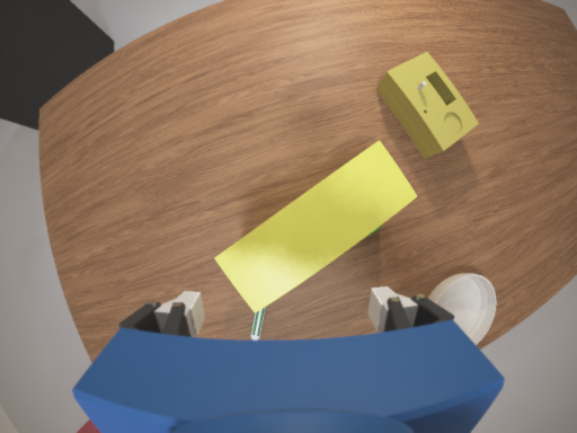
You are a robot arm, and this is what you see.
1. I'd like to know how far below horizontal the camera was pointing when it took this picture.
approximately 88 degrees
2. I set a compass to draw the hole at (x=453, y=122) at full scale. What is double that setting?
approximately 35 millimetres
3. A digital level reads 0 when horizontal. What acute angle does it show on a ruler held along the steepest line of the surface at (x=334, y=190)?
approximately 0 degrees
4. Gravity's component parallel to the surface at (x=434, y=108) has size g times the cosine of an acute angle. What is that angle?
approximately 90 degrees
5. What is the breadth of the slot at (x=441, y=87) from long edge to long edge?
approximately 27 millimetres
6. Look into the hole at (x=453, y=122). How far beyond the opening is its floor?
approximately 5 millimetres
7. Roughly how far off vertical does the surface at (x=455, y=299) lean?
approximately 90 degrees
